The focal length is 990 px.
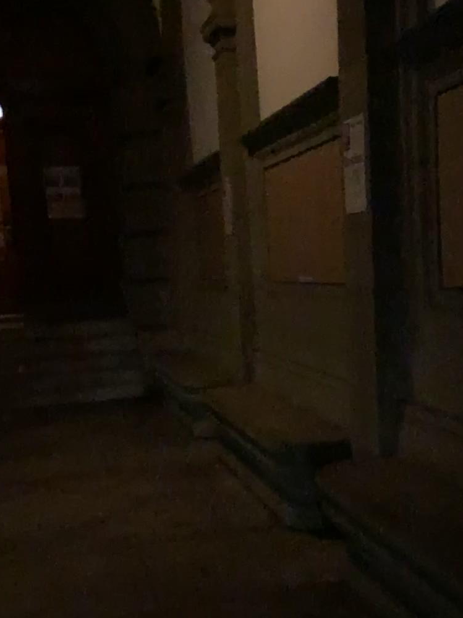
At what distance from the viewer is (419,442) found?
427cm

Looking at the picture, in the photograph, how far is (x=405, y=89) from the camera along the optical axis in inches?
167

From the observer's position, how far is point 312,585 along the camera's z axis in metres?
4.11

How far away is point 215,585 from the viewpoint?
4.19 meters

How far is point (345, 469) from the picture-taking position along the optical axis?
164 inches

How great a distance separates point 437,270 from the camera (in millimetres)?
4093

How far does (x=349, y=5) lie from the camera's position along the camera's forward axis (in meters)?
4.53
